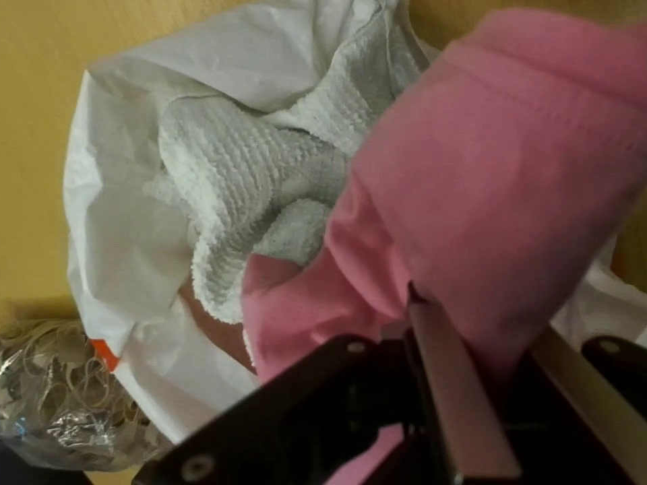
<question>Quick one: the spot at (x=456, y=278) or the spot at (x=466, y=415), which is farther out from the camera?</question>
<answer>spot at (x=456, y=278)</answer>
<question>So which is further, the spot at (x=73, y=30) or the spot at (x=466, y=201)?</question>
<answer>spot at (x=73, y=30)</answer>
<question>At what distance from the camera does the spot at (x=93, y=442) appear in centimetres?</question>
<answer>43.2</answer>
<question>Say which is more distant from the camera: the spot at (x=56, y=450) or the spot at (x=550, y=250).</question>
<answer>spot at (x=56, y=450)</answer>
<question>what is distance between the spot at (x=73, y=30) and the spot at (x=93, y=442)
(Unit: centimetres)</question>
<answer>32.4</answer>
